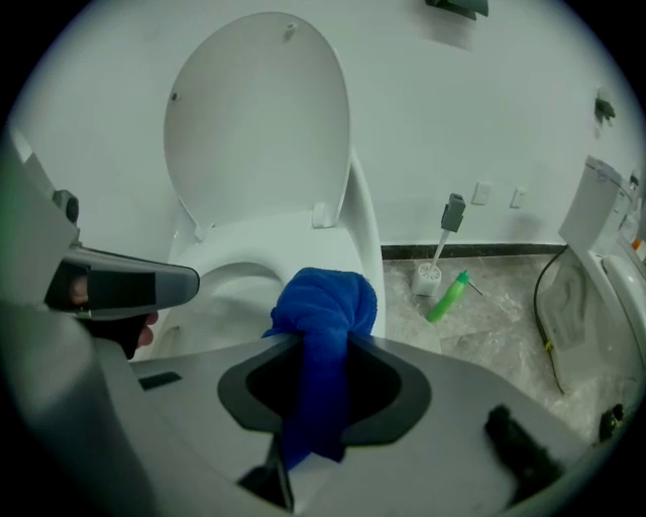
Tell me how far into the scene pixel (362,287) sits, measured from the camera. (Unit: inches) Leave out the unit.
4.4
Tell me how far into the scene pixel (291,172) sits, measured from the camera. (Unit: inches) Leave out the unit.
8.2
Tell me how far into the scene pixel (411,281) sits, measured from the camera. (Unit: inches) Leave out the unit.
23.9
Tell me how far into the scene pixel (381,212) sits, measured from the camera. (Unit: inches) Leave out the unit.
22.2
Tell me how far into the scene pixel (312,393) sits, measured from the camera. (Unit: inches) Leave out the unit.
3.0
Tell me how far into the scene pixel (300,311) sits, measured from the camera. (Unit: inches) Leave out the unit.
3.8
